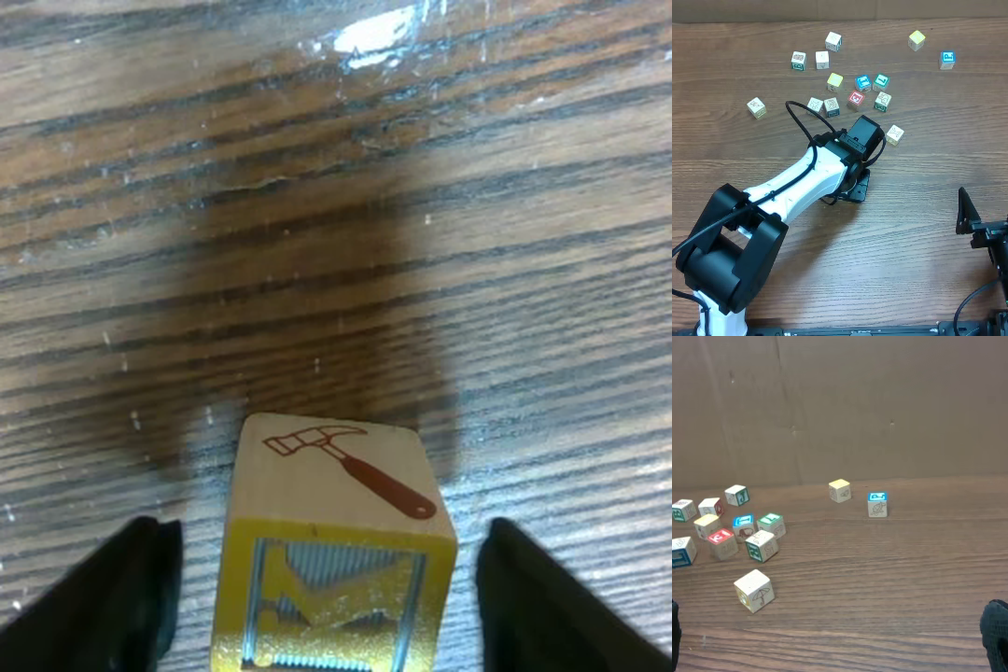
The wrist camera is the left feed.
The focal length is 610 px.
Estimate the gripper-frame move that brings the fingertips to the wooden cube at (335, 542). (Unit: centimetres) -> 0.4 cm to the right; 1.5 cm up; 1.3 cm back
